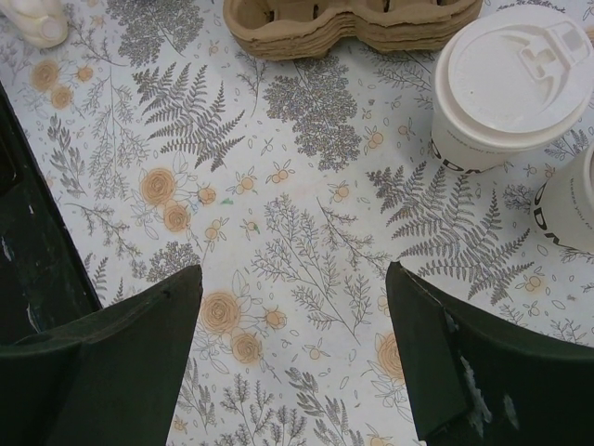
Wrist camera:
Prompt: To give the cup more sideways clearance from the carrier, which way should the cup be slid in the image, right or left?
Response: right

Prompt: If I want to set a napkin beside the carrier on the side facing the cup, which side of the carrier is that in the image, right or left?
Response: right

